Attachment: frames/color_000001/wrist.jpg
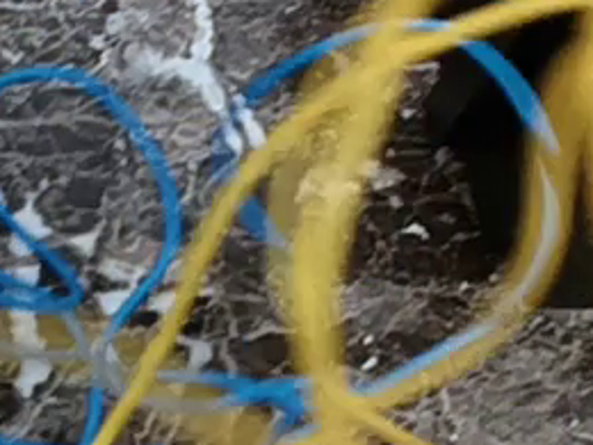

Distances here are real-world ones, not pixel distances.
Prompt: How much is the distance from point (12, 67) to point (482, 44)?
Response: 4.1 inches

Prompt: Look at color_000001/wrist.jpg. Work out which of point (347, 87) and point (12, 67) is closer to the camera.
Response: Point (12, 67) is closer to the camera.

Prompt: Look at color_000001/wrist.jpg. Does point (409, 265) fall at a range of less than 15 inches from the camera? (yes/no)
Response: Yes.

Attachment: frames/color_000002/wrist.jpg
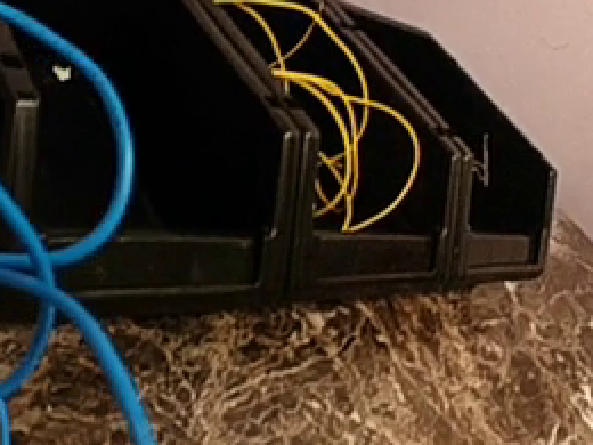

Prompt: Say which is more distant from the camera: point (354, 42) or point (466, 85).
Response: Point (466, 85) lies farther out.

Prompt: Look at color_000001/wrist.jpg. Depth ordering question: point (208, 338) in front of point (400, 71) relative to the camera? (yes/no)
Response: Yes.

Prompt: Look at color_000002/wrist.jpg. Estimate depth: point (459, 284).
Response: 16.0 inches, roughly.

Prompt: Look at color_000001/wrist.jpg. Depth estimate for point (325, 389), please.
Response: I'd estimate 5.9 inches.

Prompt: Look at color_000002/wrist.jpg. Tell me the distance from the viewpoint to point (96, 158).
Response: Depth: 13.5 inches.

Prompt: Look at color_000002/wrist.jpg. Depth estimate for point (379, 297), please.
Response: I'd say 15.8 inches.

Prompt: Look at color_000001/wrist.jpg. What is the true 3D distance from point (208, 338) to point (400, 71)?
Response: About 3.5 inches.

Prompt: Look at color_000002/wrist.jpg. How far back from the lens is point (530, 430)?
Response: 15.6 inches.

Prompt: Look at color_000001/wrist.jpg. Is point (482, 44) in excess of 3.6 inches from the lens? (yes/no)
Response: Yes.

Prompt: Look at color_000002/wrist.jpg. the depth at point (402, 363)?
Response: I'd estimate 14.6 inches.

